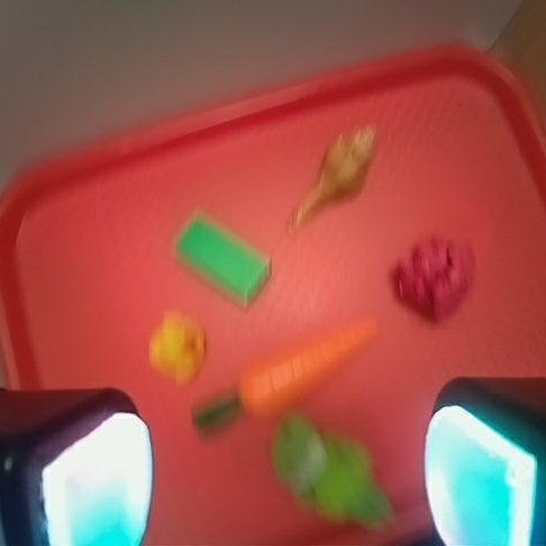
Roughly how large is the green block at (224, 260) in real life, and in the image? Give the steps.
Actual span ≈ 6.6 cm
Edge pixels: (182, 232), (261, 285)
Span in pixels = √((261 - 182)² + (285 - 232)²) = 95 px
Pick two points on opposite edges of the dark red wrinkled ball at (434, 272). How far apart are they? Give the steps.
Actual span ≈ 4.5 cm
Edge pixels: (409, 256), (466, 294)
Span in pixels = √((466 - 409)² + (294 - 256)²) = 69 px
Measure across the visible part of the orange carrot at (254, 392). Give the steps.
Actual span ≈ 11.4 cm
Edge pixels: (193, 417), (354, 353)
Span in pixels = √((354 - 193)² + (417 - 353)²) = 173 px
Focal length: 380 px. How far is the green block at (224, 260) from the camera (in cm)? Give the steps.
Distance = focal length × actual span / span in pixels = 380 × 6.6 / 95 = 26.4 cm
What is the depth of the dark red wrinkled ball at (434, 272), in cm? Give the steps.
Distance = focal length × actual span / span in pixels = 380 × 4.5 / 69 = 24.8 cm
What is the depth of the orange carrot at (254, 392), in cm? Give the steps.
Distance = focal length × actual span / span in pixels = 380 × 11.4 / 173 = 25.0 cm
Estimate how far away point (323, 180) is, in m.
0.261
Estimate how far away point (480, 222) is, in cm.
26.9
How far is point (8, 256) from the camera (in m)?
0.263
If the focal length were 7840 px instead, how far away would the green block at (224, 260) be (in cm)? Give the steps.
Distance = focal length × actual span / span in pixels = 7840 × 6.6 / 95 = 544.7 cm
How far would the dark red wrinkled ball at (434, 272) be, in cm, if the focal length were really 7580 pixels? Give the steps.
Distance = focal length × actual span / span in pixels = 7580 × 4.5 / 69 = 494.3 cm
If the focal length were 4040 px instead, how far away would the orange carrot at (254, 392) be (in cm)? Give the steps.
Distance = focal length × actual span / span in pixels = 4040 × 11.4 / 173 = 266.2 cm
